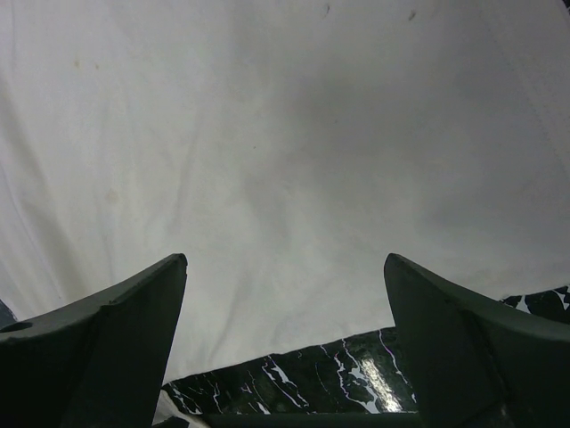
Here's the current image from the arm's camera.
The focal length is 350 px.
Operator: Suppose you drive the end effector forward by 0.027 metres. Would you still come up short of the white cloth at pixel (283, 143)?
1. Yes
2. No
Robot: 1. Yes
